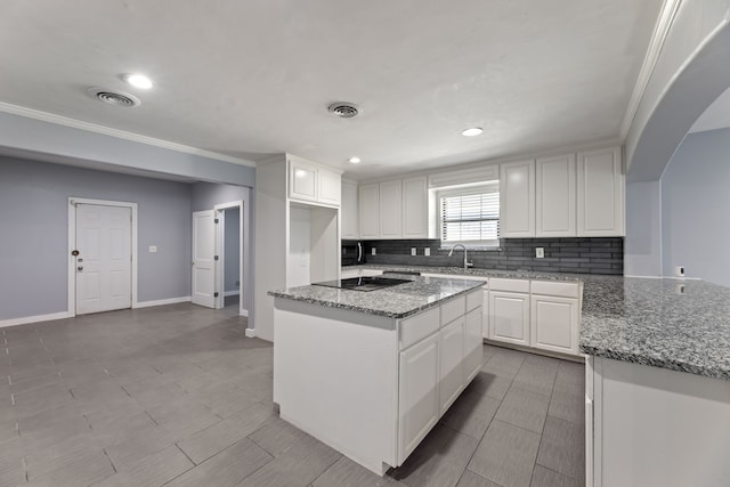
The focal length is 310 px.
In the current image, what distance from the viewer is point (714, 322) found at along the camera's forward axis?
1.31 metres

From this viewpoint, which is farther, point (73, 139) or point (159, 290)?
point (159, 290)

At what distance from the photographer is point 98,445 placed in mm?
1880

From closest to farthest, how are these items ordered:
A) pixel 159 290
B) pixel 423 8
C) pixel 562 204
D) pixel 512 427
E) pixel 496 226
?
pixel 423 8 → pixel 512 427 → pixel 562 204 → pixel 496 226 → pixel 159 290

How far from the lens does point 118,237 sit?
5562 mm

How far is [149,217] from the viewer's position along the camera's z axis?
5.90 metres

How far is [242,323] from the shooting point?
4.76 meters

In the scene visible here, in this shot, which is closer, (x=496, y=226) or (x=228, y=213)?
(x=496, y=226)

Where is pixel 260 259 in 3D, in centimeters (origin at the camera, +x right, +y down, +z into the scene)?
(-134, 20, 395)

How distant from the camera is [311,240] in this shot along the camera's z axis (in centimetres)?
471

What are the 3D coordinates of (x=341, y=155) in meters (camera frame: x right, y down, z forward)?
(-0.29, -1.07, 3.77)

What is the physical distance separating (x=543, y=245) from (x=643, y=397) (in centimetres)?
325

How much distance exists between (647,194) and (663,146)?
3.35 ft

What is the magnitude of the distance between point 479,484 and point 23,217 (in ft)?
21.6

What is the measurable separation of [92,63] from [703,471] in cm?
332

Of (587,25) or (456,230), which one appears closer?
(587,25)

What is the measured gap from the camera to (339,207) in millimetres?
4453

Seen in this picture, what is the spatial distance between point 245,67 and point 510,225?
3296 millimetres

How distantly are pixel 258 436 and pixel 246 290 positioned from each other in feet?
11.7

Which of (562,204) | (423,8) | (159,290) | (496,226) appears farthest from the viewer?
(159,290)

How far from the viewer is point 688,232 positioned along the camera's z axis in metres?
3.18

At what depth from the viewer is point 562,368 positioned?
3.05 m

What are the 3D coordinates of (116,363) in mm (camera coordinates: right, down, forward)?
(-2514, 1214, 3125)
